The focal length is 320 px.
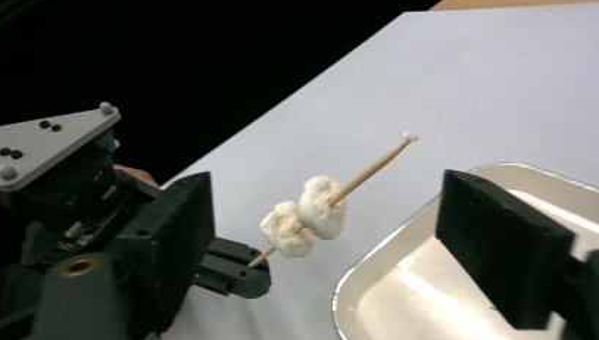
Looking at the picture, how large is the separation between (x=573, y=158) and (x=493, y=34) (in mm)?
218

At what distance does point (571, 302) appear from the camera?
0.203 ft

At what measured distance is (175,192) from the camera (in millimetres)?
83

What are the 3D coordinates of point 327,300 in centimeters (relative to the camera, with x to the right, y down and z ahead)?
(1.9, 8.7, 21.3)

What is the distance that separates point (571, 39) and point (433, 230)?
0.240 m

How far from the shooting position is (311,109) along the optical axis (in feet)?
1.446

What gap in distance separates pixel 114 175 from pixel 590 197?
27.2 centimetres

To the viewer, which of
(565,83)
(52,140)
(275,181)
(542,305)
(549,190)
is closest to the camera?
(542,305)

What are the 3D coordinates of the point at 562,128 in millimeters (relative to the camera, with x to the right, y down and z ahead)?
(185, -29, 223)

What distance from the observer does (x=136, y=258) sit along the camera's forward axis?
0.205 ft

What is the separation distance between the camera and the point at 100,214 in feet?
0.649

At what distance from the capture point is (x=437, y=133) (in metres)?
0.283

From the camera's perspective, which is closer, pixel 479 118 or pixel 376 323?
pixel 376 323

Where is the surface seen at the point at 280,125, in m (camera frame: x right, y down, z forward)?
(-0.027, -0.062, 0.450)

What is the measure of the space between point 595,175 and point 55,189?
11.99 inches

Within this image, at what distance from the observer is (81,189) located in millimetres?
180

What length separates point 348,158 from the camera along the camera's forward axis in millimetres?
319

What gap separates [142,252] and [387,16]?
1.362 meters

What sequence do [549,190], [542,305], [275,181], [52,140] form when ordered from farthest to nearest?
[275,181] > [549,190] > [52,140] > [542,305]

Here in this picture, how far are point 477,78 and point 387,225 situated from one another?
0.188 metres

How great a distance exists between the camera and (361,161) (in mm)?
305

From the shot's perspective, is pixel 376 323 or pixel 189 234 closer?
pixel 189 234
